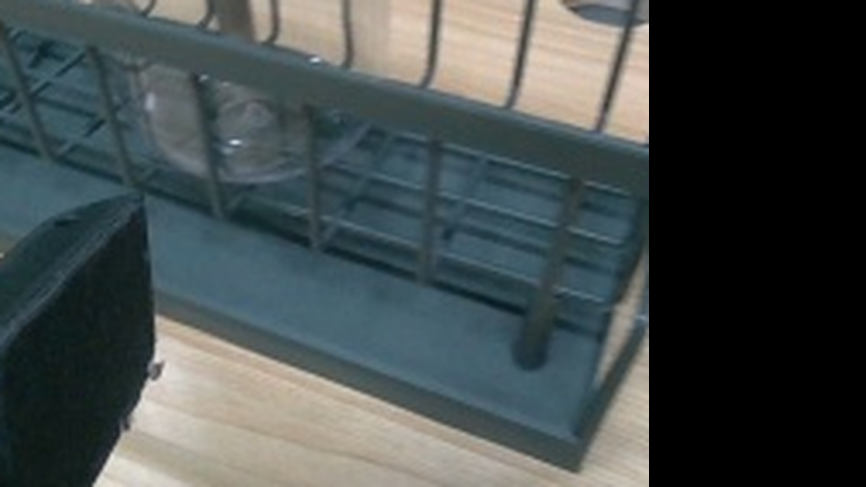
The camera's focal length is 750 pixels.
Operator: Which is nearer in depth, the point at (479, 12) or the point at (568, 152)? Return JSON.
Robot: {"answer": "point at (568, 152)"}
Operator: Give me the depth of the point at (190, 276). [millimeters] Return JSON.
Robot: {"answer_mm": 221}
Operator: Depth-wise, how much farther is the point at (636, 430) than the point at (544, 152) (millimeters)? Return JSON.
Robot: {"answer_mm": 70}
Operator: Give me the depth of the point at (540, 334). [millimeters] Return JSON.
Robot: {"answer_mm": 178}
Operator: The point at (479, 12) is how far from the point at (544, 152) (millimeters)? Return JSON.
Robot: {"answer_mm": 233}
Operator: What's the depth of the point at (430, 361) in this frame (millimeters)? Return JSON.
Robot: {"answer_mm": 197}
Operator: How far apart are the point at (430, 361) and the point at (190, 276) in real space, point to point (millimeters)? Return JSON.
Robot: {"answer_mm": 74}
